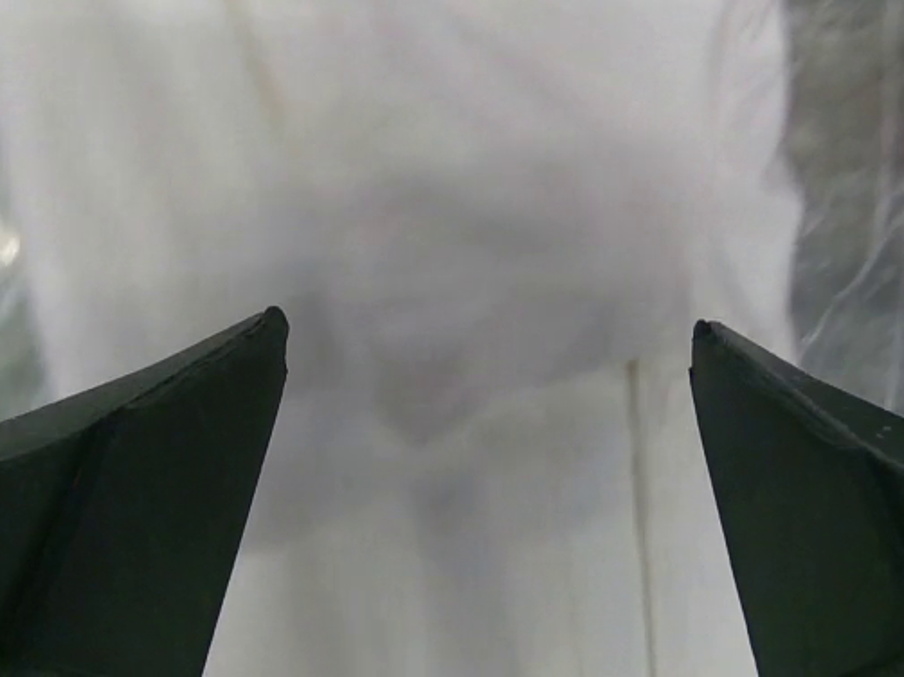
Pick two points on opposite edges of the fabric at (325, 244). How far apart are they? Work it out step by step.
Real span ≈ 25.4 cm
Opposite edges: (26, 244), (791, 244)
Span in the image = 791 - 26 = 765 px
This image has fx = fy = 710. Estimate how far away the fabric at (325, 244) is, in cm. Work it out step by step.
Depth = focal length * real span / span in the image = 710 * 25.4 / 765 = 23.6 cm
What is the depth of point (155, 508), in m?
0.10
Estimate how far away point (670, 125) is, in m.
0.26
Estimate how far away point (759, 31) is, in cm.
27.2
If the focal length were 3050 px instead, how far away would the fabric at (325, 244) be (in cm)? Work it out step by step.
Depth = focal length * real span / span in the image = 3050 * 25.4 / 765 = 101.3 cm
